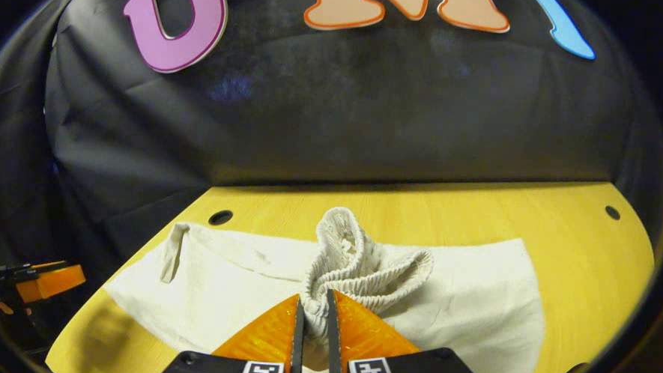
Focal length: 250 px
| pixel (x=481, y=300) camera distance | 19.3 cm |
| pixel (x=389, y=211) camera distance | 40.6 cm |
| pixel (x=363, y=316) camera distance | 10.5 cm |
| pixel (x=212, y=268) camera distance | 30.0 cm |
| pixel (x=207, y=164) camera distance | 48.8 cm |
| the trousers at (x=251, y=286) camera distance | 27.2 cm |
